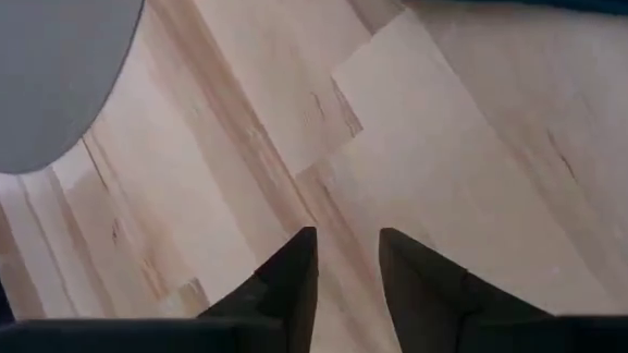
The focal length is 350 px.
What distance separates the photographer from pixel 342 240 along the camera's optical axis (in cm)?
16.8

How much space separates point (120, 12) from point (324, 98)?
154mm

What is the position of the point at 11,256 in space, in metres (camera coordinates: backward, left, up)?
(-0.308, 0.264, -0.070)

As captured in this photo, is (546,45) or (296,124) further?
(296,124)

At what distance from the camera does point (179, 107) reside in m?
0.208

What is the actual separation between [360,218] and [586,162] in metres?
0.089

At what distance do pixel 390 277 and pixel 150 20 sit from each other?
0.206 metres

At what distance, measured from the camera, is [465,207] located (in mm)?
143

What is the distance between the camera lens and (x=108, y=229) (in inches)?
9.68

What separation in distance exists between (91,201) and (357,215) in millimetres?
198

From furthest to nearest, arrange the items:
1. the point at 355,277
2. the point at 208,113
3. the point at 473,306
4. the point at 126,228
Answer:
the point at 126,228 > the point at 208,113 > the point at 355,277 > the point at 473,306

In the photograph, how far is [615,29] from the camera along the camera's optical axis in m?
0.119

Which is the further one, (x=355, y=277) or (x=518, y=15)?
(x=355, y=277)

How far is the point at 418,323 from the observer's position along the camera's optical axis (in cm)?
7.7

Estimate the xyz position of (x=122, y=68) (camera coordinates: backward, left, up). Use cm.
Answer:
(-22.7, 12.2, 6.9)

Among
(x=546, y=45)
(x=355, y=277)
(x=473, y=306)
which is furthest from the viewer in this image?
(x=355, y=277)

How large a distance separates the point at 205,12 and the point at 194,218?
11.6cm

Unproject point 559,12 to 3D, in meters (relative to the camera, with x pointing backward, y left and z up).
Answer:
(-0.125, -0.088, 0.059)

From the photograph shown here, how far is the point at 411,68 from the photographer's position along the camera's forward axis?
14.9cm

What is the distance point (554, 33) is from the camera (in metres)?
0.126

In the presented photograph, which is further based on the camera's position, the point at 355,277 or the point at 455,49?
the point at 355,277

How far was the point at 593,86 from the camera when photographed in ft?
0.401

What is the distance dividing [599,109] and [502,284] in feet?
0.240
